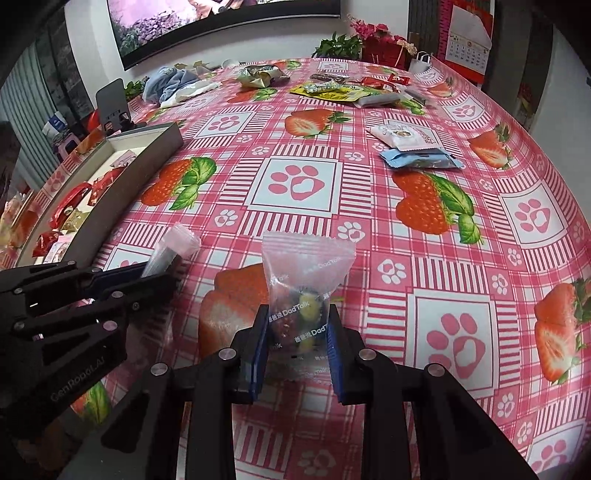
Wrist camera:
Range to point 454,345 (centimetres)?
10.9 centimetres.
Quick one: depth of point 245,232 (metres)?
0.165 metres.
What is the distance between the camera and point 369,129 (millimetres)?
223 millimetres.
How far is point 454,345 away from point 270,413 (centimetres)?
11.6 centimetres.
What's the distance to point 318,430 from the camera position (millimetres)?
93 millimetres.
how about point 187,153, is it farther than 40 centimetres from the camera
No.
